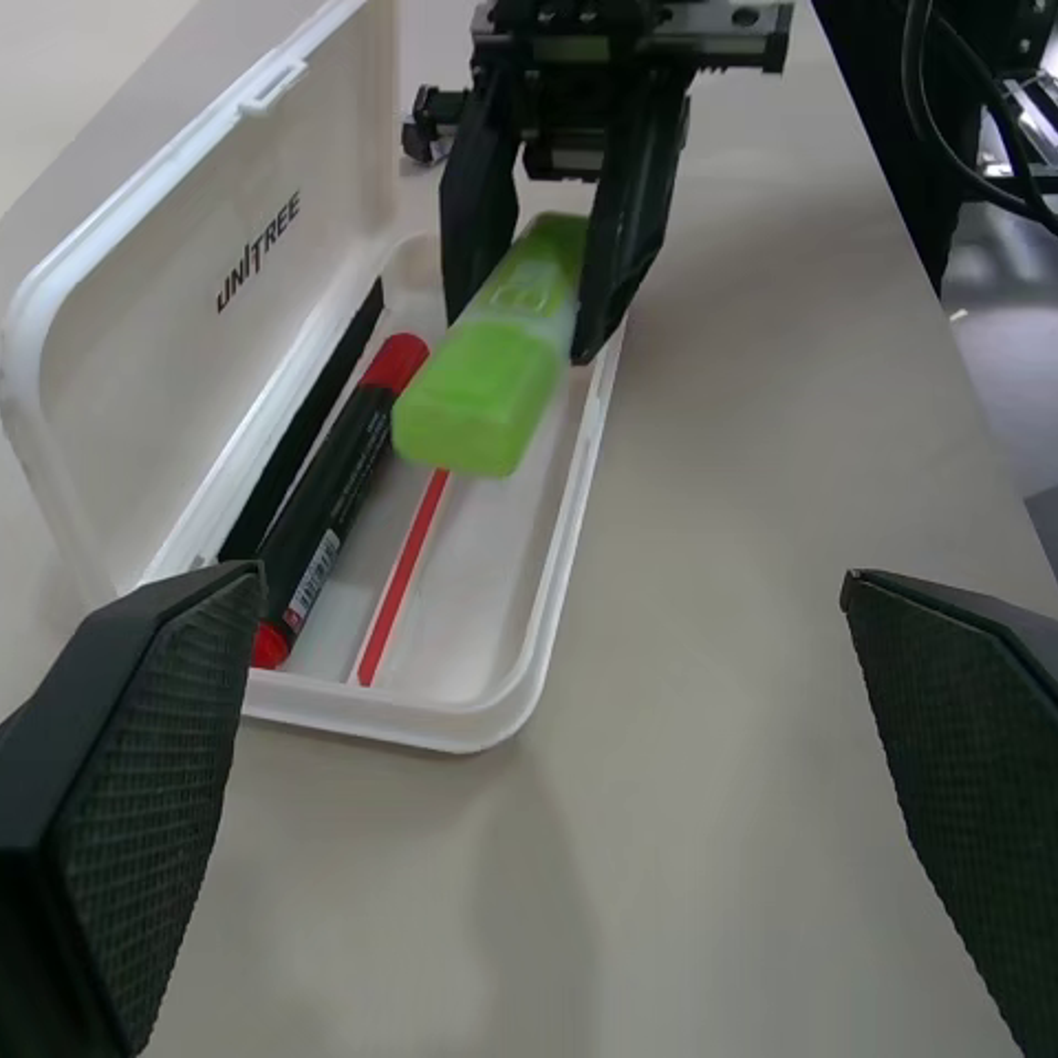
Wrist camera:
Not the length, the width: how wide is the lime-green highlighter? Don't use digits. Three centimetres.
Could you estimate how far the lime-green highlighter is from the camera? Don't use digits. Eighteen centimetres.
